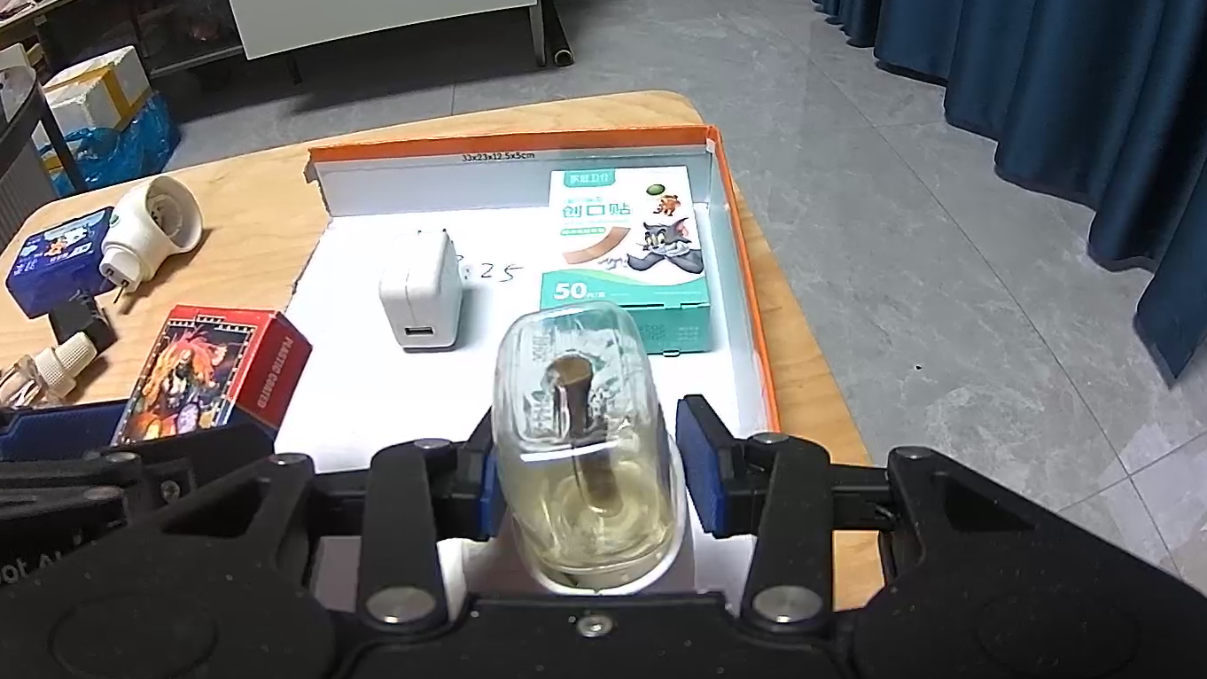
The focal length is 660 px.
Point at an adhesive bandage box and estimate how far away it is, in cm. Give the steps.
Location: (626, 230)
Edge pixels: (559, 263), (703, 258)
Apparent span = √((703 - 559)² + (263 - 258)²) = 144 px
True span ≈ 6.2 cm
Distance from the camera = focal length × true span / apparent span = 660 × 6.2 / 144 = 28.4 cm
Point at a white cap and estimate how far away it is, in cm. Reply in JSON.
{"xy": [60, 362], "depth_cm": 27.0}
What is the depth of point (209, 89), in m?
1.486
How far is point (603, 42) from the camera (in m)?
1.489
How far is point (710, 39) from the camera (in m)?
1.475
